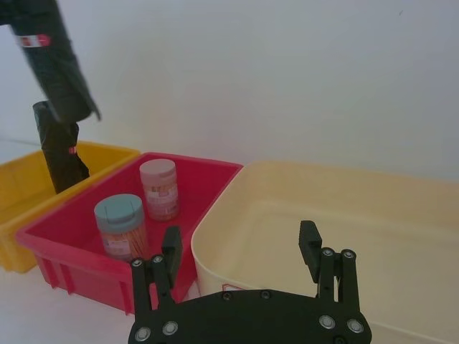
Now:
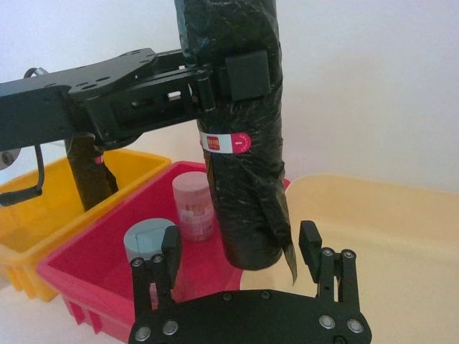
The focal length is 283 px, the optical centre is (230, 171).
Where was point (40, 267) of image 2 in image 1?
[19, 235]
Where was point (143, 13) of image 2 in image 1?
[113, 17]
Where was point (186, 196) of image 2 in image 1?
[152, 178]
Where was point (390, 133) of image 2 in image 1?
[329, 125]
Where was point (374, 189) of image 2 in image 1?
[314, 171]
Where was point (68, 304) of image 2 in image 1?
[44, 269]
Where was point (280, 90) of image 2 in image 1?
moved
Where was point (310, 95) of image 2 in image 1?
[263, 93]
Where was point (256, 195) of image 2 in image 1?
moved
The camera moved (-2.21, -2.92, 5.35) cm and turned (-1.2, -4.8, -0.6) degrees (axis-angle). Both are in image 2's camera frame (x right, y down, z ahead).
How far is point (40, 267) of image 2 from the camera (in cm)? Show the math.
Match in image 1: (19, 235)
Lens distortion: small
With the camera's turn undone = (19, 235) rotated by (1.2, 4.8, 0.6) degrees = (54, 223)
Parallax in y = 223 - 267 = -44 px
Pixels from centre = 223 - 171 = 52 px
Depth = (focal length × move down - pixels from centre × move ahead) / parallax = (283 × (-2.92) - 52 × 5.35) / (-44) = (-826.36 - 278.2) / (-44) = -1104.56 / (-44) = 25.1 cm
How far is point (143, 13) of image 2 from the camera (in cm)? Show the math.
Match in image 1: (113, 17)
Lens distortion: small
With the camera's turn undone = (113, 17) rotated by (1.2, 4.8, 0.6) degrees = (140, 13)
Parallax in x = 140 - 143 = -3 px, too small to triangulate
Depth by eye ≈ 45.6 cm
